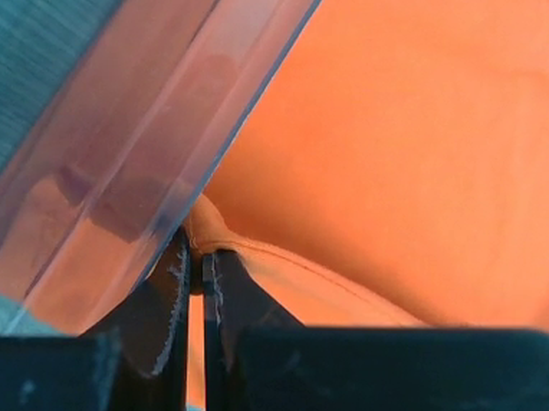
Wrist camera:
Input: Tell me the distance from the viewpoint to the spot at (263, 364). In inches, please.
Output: 1.5
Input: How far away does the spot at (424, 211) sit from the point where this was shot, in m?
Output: 0.311
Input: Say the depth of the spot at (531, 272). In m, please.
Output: 0.404
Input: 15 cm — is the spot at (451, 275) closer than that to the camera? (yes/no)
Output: no
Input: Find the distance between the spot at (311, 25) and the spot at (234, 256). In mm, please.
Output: 136
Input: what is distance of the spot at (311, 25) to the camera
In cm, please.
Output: 22.8
